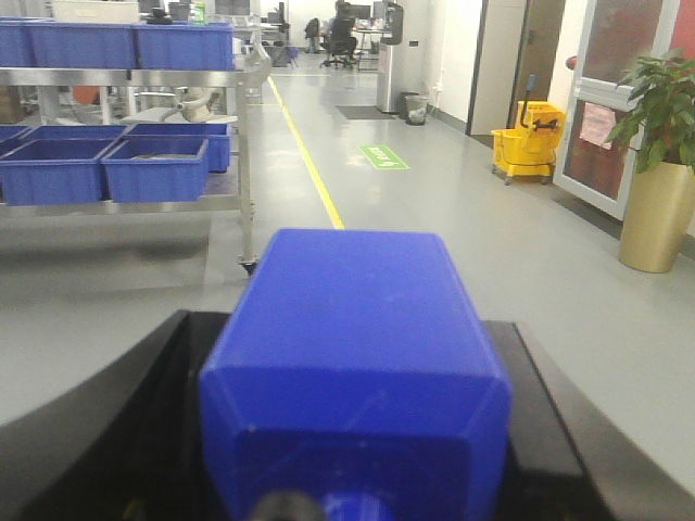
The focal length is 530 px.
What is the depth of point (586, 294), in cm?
224.9
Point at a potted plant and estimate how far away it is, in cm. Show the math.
Pixel: (660, 163)
Endpoints: (652, 56), (652, 272)
Apparent size = 272 - 56 = 216 px
Real size: about 92.8 cm
Distance = focal length * real size / apparent size = 530 * 92.8 / 216 = 227.7 cm
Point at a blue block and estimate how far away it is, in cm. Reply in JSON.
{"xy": [353, 347], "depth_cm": 7.8}
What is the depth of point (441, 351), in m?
0.077
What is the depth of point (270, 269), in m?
0.104
